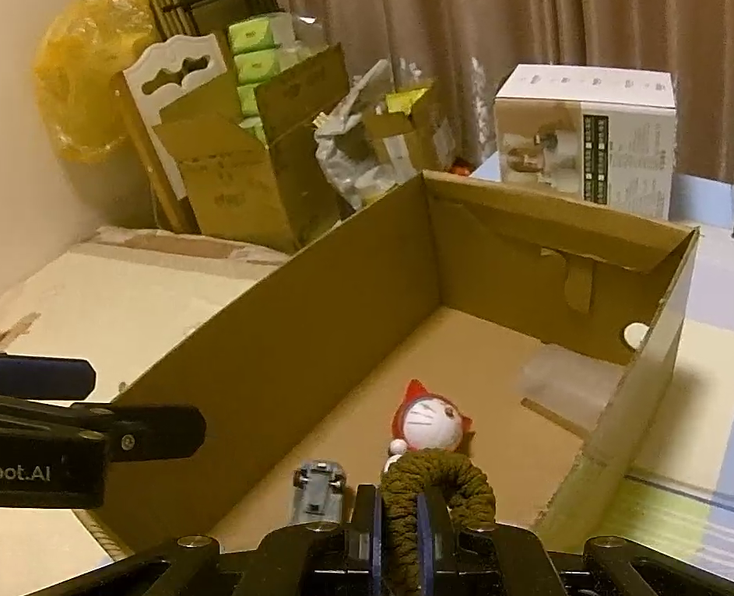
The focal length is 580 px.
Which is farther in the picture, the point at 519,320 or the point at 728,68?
the point at 728,68

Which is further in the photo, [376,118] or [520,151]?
[376,118]

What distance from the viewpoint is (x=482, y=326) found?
46.1cm

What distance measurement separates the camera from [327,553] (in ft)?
0.29

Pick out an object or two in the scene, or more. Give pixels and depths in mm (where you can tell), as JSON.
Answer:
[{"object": "grey toy car", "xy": [318, 489], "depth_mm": 328}, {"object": "brown braided hair tie", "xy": [439, 485]}, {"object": "open cardboard box", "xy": [260, 353], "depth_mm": 350}, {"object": "red Doraemon toy", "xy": [429, 419], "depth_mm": 338}]

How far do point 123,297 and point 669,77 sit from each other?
3.656 feet

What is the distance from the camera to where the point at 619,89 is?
513 millimetres

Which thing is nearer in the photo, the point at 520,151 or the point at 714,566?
the point at 714,566

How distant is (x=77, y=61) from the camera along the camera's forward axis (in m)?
1.19

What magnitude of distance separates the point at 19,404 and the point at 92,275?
1340 mm

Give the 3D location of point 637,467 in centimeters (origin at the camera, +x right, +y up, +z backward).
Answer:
(17.1, -10.5, -32.8)

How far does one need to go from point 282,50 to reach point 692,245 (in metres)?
1.23

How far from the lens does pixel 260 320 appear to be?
0.34 m

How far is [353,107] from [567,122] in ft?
2.27

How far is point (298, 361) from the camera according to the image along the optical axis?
14.86 inches

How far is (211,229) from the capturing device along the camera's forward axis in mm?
1294

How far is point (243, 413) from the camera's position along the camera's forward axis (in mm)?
348

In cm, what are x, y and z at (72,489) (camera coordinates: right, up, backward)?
(-7.3, -4.5, -12.3)
